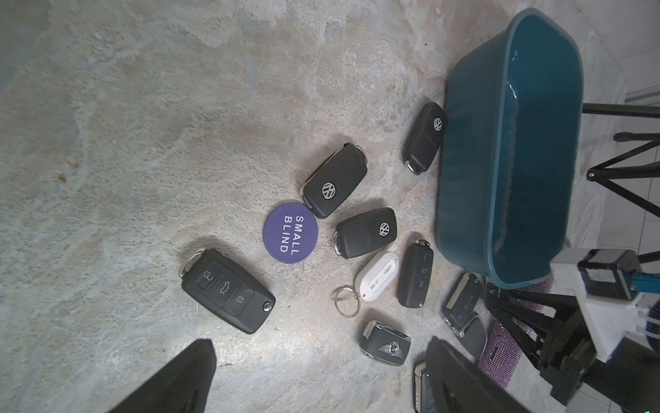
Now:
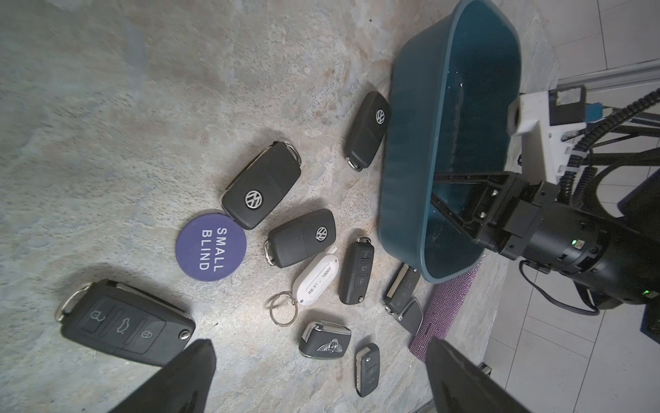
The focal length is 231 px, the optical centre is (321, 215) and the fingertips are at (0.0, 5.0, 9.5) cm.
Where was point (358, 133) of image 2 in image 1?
[418, 138]
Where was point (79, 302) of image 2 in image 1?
[195, 263]
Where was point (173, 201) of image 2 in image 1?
[265, 190]
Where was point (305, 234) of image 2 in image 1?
[370, 228]
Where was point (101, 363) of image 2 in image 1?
[200, 324]
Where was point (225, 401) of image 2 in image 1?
[290, 388]
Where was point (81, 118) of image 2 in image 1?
[212, 121]
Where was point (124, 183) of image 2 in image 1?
[233, 172]
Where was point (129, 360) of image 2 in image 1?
[224, 322]
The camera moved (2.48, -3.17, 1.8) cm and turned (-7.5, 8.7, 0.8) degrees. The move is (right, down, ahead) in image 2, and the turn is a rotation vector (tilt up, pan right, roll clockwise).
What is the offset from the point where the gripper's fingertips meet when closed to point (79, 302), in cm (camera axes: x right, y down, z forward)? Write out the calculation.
Same point in image 1: (195, 263)
Lens distortion: small
With the camera's turn undone = (195, 263) rotated by (7.5, -8.7, -0.8) degrees = (149, 237)
Disparity in x = 149 - 79 = 70 px
Pixels from centre = 149 - 321 = -172 px
Depth = (focal length · move right - pixels from centre · move ahead) / disparity = (231 · 2.48 - (-172) · 1.8) / 70 = (572.88 - (-309.6)) / 70 = 882.48 / 70 = 12.6 cm
Right of the camera ≈ -13.3 cm
Down from the camera ≈ 4.4 cm
From the fingertips = (right, down, depth) - fingertips = (-13.3, 4.4, 12.6) - (0.0, 5.0, 9.5) = (-13.3, -0.6, 3.1) cm
Would the fingertips close on that exact spot? no
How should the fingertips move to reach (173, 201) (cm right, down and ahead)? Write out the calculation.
Same point in image 1: (265, 190)
Lens distortion: small
With the camera's turn undone = (265, 190) rotated by (7.5, -8.7, -0.8) degrees = (224, 158)
Disparity in x = 224 - 173 = 51 px
Pixels from centre = 224 - 321 = -97 px
Depth = (focal length · move right - pixels from centre · move ahead) / disparity = (231 · 2.48 - (-97) · 1.8) / 51 = (572.88 - (-174.6)) / 51 = 747.48 / 51 = 14.7 cm
Right of the camera = (x - centre x) · depth / focal length = (173 - 321) · 14.7 / 231 = -9.4 cm
Down from the camera = (y - centre y) · depth / focal length = (201 - 215) · 14.7 / 231 = -0.9 cm
From the fingertips = (right, down, depth) - fingertips = (-9.4, -0.9, 14.7) - (0.0, 5.0, 9.5) = (-9.4, -5.9, 5.2) cm
Would the fingertips close on that exact spot? no
